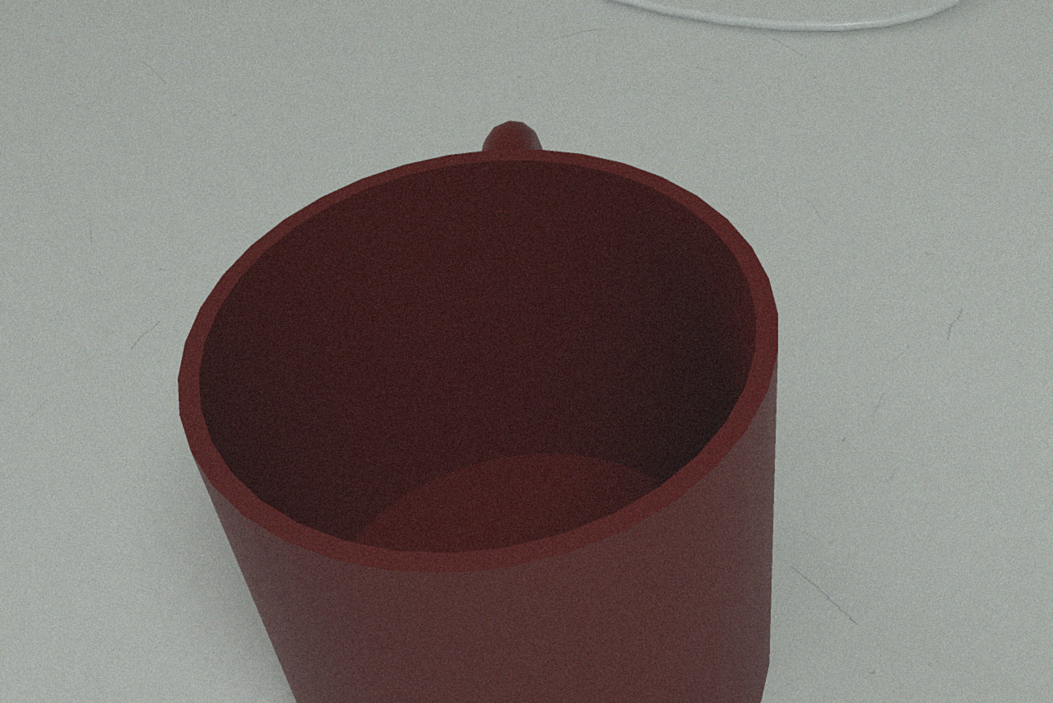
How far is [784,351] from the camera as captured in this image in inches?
11.43

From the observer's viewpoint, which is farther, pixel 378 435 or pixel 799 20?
pixel 799 20

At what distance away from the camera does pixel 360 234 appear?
22.5cm

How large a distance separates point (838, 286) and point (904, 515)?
65mm

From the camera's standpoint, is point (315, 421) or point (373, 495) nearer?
point (315, 421)

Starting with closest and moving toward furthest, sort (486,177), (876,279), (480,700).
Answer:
(480,700), (486,177), (876,279)

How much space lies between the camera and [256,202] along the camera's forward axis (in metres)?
0.348

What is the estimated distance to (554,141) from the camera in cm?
35.3

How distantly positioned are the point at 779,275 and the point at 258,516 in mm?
166

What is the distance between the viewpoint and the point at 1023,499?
25.6cm

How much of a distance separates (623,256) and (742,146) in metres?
0.127

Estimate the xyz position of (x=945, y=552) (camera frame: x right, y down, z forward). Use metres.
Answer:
(0.076, 0.037, 0.249)

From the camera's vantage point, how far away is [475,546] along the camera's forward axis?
0.843 feet

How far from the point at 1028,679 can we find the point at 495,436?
0.105m

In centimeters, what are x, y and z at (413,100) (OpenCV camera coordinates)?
(-3.1, -6.8, 37.4)

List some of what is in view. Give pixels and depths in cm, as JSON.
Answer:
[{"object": "mug", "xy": [498, 427], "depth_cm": 26.6}]

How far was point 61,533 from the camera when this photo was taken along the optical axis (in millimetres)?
276

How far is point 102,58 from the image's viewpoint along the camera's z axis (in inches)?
16.08
